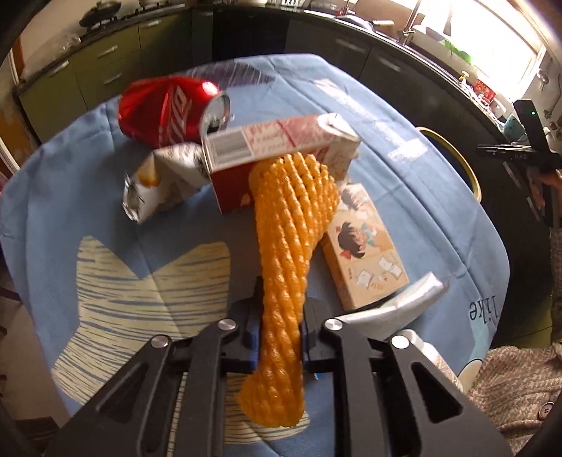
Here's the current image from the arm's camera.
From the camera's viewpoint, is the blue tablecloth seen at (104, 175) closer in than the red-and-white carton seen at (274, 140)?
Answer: No.
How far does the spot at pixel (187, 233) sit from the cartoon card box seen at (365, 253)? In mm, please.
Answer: 137 millimetres.
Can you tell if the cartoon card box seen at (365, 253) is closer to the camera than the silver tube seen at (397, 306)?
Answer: No.
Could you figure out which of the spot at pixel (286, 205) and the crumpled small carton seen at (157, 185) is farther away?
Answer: The crumpled small carton seen at (157, 185).
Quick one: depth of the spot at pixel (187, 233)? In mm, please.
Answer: 156 millimetres.
